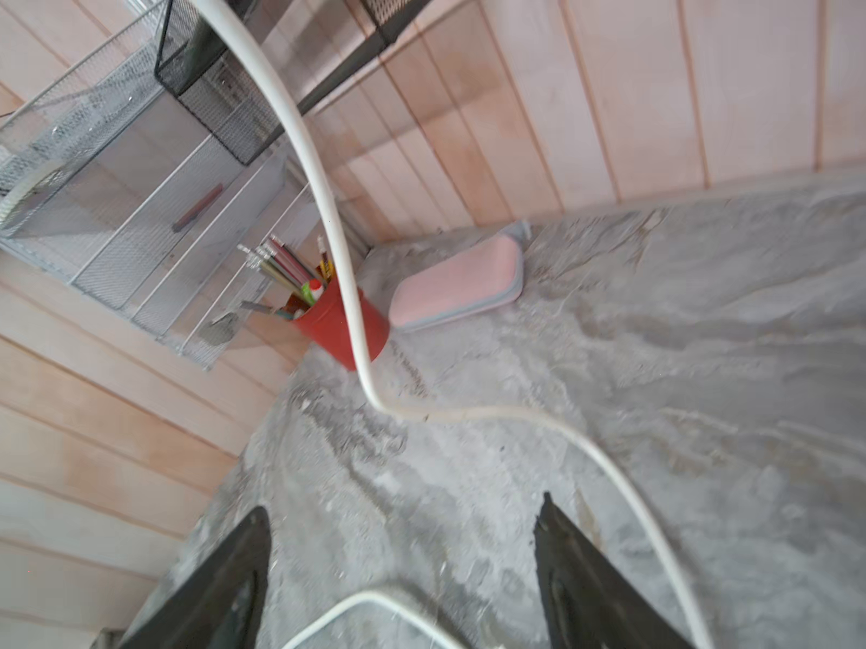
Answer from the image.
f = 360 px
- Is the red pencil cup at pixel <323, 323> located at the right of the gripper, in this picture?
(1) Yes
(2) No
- 2
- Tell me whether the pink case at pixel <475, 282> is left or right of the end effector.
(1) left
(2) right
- 2
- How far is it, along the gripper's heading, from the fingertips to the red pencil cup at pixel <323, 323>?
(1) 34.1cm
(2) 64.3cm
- 1
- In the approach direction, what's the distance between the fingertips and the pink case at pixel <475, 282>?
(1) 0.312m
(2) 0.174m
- 1
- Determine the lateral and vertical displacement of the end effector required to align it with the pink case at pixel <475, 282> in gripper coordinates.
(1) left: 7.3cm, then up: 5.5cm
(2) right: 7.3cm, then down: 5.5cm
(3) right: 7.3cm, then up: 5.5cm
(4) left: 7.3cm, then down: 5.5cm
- 2
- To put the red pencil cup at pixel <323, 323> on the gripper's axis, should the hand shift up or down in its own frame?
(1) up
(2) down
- 2
